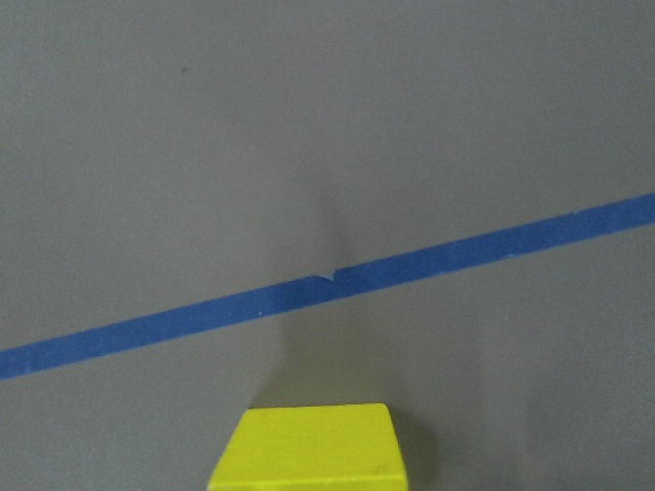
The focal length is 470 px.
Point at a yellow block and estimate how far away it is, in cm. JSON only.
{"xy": [314, 447], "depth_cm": 13.1}
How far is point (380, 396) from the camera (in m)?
0.16
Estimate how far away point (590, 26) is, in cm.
15.6
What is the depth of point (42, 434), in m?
0.17
